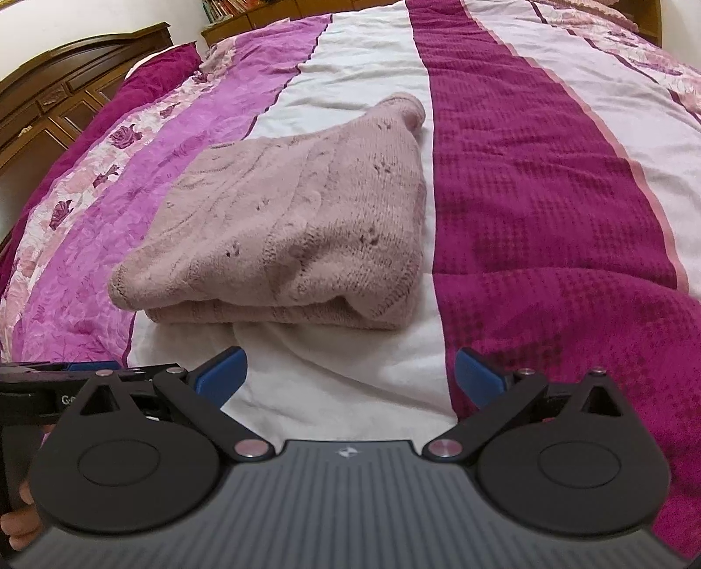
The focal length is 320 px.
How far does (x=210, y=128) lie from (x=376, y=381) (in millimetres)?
589

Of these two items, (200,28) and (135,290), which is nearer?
(135,290)

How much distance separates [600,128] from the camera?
0.779 ft

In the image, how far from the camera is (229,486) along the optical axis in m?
0.044

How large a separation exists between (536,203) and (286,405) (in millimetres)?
216

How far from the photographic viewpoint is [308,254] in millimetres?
162

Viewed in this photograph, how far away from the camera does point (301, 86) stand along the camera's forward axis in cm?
56.1

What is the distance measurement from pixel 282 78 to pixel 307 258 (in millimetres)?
708

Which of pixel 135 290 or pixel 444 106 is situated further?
pixel 444 106

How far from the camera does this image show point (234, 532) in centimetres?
3.4

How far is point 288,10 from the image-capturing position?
179.9cm

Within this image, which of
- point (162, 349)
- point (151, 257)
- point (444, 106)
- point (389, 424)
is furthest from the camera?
point (444, 106)

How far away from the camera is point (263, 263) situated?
16.7cm

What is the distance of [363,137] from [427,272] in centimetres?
9.7

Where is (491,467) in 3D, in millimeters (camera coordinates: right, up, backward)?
(25, -36, -47)

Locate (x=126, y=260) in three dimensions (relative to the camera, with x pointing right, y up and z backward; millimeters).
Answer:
(-166, 8, -202)

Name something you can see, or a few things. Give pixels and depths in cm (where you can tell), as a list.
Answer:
- wooden headboard [65,86]
- magenta pillow [161,70]: 101.8 cm

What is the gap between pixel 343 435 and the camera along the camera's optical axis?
16.3 cm
